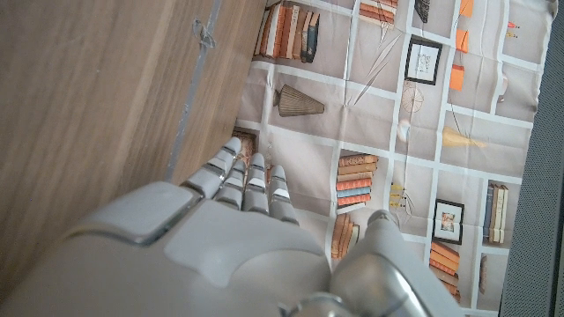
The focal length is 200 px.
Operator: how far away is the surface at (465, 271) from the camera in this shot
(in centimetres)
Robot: The depth is 56.7 cm.
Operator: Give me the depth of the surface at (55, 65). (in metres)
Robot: Maybe 0.091 m.
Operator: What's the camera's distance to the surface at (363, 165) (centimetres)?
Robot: 53.1 cm.
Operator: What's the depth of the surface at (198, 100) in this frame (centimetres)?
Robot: That's 25.3 cm.
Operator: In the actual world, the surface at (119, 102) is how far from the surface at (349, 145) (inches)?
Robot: The distance is about 19.1 in.
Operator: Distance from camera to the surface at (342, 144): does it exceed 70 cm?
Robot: no
